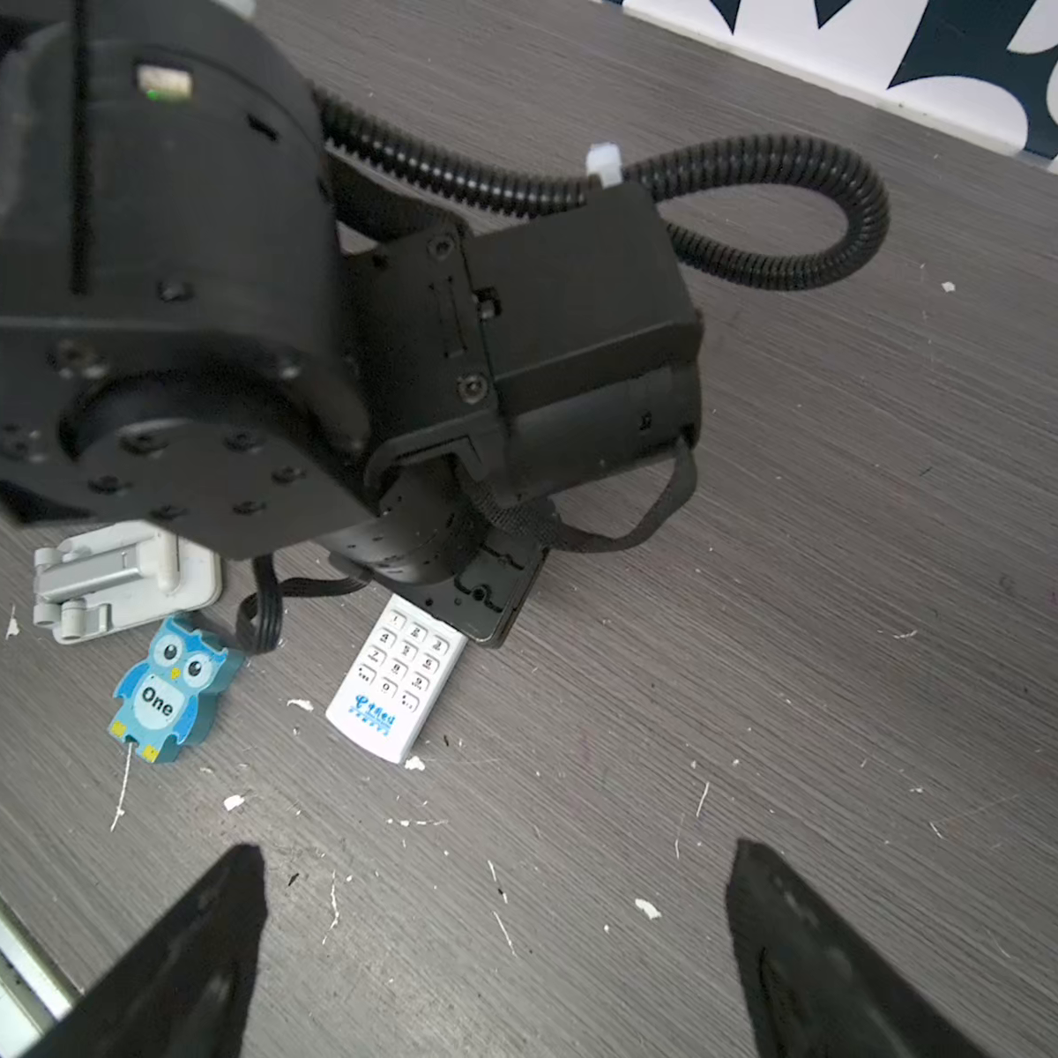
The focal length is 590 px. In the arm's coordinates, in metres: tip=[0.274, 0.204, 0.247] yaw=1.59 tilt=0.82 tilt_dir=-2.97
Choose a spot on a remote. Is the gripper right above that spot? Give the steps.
Remote: at (394, 681)
Spot straight below the gripper: (562, 795)
Offset right in the image ~ -0.088 m
Offset up in the image ~ 0.056 m
Image right, in the arm's axes = (cos(yaw), sin(yaw)) = (cos(1.59), sin(1.59)) = (-0.019, 1.000)
Image up, in the arm's axes = (-sin(yaw), cos(yaw)) = (-1.000, -0.019)
Move = offset right * image right + offset up * image up = -0.088 * (-0.019, 1.000) + 0.056 * (-1.000, -0.019) = (-0.054, -0.089) m
Goal = tip + move = (0.274, 0.204) + (-0.054, -0.089) = (0.220, 0.115) m
Distance to move = sqrt((-0.054)**2 + (-0.089)**2) = 0.104 m
Lined up (within 0.02 m)? 0.104 >= 0.02, so no
